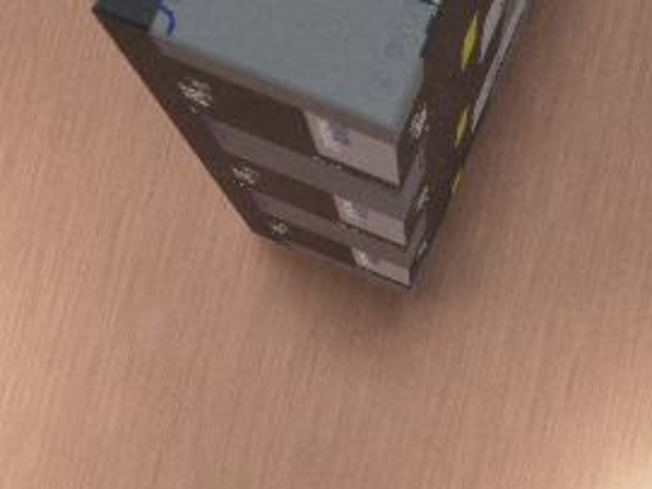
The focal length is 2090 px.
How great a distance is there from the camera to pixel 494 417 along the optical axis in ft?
2.02

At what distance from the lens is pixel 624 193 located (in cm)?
62.3

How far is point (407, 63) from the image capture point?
1.061 feet

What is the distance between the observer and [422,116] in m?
0.37

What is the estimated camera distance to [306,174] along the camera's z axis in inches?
16.77

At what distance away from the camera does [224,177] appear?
0.50m
